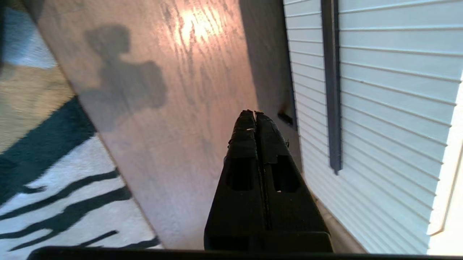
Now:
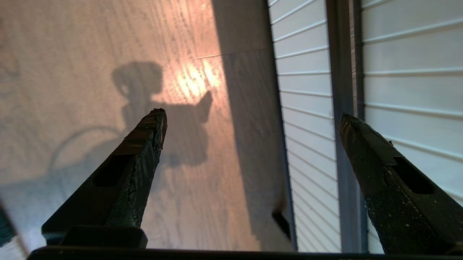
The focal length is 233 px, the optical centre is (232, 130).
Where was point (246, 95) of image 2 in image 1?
[256, 16]
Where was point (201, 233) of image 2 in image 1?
[225, 130]
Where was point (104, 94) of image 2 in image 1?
[148, 18]
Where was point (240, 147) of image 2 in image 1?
[252, 60]
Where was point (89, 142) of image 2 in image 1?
[139, 58]
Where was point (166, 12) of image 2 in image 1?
out of view
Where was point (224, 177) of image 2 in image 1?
[240, 84]
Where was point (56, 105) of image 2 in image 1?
[113, 29]
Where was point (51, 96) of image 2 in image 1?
[109, 22]
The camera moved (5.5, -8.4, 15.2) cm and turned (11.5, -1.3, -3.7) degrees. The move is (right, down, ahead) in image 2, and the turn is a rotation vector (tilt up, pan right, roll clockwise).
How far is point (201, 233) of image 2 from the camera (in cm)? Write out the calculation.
Same point in image 1: (225, 130)
Lens distortion: small
Without the rotation = (225, 130) rotated by (-11.5, 1.3, 3.7) degrees = (229, 177)
Parallax in y = 177 - 233 = -56 px
Pixels from centre = 177 - 130 = 47 px
Depth = (focal length * move down - pixels from centre * move ahead) / parallax = (233 * (-8.4) - 47 * 15.2) / (-56) = (-1957.2 - 714.4) / (-56) = -2671.6 / (-56) = 47.7 cm
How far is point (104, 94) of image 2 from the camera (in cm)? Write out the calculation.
Same point in image 1: (148, 18)
Lens distortion: small
Without the rotation = (148, 18) rotated by (-11.5, 1.3, 3.7) degrees = (165, 67)
Parallax in x = 165 - 104 = 61 px
Pixels from centre = 165 - 232 = -67 px
Depth = (focal length * move right - pixels from centre * move ahead) / parallax = (233 * 5.5 - (-67) * 15.2) / 61 = (1281.5 - (-1018.4)) / 61 = 2299.9 / 61 = 37.7 cm
